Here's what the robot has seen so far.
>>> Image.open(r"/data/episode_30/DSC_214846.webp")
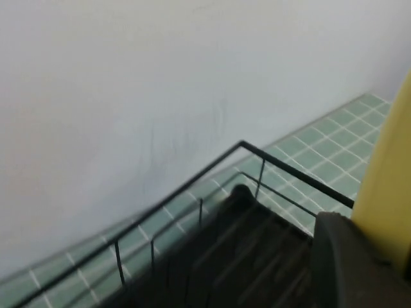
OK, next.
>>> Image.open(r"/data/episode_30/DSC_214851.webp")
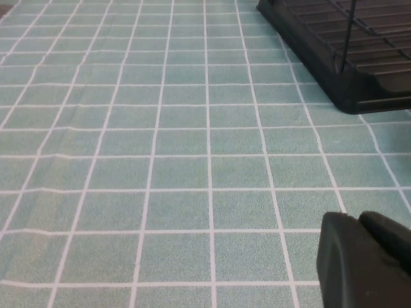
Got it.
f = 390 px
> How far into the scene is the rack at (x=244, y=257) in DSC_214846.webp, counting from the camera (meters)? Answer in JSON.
{"answer_m": 0.491}
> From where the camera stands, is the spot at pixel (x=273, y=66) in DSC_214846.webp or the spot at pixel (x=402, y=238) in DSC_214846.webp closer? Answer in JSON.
{"answer": "spot at pixel (x=402, y=238) in DSC_214846.webp"}
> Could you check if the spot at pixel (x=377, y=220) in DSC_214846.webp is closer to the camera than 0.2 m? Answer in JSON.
{"answer": true}
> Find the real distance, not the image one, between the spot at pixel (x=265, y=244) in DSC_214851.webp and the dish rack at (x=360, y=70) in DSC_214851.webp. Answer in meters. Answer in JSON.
{"answer_m": 0.207}
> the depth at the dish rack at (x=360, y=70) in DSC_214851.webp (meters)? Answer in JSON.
{"answer_m": 0.369}
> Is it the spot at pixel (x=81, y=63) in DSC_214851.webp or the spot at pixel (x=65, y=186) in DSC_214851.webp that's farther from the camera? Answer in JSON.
{"answer": "spot at pixel (x=81, y=63) in DSC_214851.webp"}
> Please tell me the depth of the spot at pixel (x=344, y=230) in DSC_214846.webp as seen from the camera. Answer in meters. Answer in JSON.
{"answer_m": 0.098}
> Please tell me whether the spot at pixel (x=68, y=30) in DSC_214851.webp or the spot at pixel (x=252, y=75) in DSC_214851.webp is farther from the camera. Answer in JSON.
{"answer": "spot at pixel (x=68, y=30) in DSC_214851.webp"}
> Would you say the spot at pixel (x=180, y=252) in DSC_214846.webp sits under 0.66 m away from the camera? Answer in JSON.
{"answer": true}
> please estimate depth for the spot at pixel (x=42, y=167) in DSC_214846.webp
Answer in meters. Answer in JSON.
{"answer_m": 0.401}
